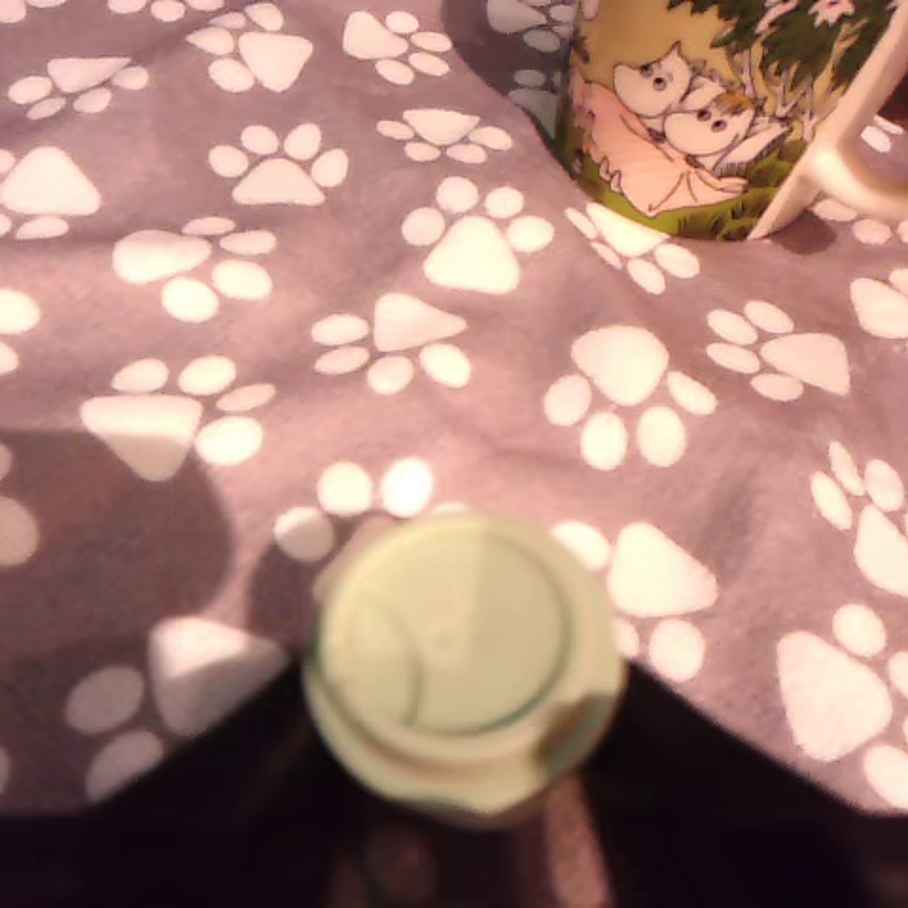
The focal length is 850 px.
To bring the camera into contact with one of the coffee cup or the pale cream-yellow coffee capsule seen at 464,653, which needs more travel?
Answer:
the coffee cup
In a horizontally flipped copy of this photo, which side of the coffee cup would the pale cream-yellow coffee capsule seen at 464,653 be on: right or left?
Answer:
right
If the picture were reflected across its vertical centre line, is the coffee cup then to the left or right of the pale cream-yellow coffee capsule seen at 464,653?
Answer:
left
Suppose the image is rotated 180 degrees. Which of the pale cream-yellow coffee capsule seen at 464,653 or the coffee cup would end up nearer the top edge?
Answer:
the pale cream-yellow coffee capsule
If this picture were rotated 90 degrees clockwise, which of the pale cream-yellow coffee capsule seen at 464,653 or the coffee cup would be further left?
Answer:
the pale cream-yellow coffee capsule
